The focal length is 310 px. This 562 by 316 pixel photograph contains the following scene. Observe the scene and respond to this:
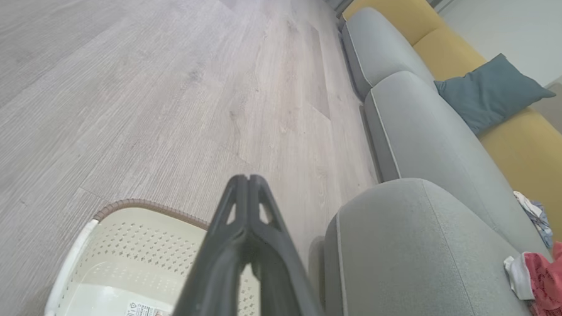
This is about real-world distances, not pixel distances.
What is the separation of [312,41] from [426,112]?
3.110ft

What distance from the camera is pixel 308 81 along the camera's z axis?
1553 millimetres

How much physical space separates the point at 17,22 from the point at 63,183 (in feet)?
1.320

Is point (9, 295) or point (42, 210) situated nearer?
point (9, 295)

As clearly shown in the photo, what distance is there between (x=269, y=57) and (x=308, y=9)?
1.384 meters

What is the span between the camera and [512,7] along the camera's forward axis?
2.504m

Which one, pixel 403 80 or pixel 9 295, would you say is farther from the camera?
pixel 403 80

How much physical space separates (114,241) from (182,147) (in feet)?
1.092

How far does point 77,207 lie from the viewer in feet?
1.606

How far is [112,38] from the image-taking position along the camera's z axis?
767 millimetres

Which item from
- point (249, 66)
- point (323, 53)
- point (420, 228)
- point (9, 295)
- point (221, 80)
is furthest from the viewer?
point (323, 53)

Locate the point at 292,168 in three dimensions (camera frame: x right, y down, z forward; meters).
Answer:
(0.034, 0.032, 1.001)

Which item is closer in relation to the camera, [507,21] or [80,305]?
[80,305]

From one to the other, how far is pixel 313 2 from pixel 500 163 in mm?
2054

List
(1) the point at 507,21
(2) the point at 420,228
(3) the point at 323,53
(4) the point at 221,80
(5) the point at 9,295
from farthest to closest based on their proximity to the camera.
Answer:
(1) the point at 507,21 > (3) the point at 323,53 > (4) the point at 221,80 > (2) the point at 420,228 > (5) the point at 9,295

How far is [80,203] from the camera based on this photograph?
0.497 metres

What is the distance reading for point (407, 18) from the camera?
2.608 metres

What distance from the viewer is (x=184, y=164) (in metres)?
0.703

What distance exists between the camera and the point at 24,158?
47.1cm

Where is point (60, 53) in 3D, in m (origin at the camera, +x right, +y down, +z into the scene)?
(-0.490, -0.232, 0.629)

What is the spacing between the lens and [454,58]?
2.231 m

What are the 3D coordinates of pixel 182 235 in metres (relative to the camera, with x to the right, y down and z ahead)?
(-0.150, 0.118, 0.460)

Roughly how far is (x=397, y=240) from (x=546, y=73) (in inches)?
84.66
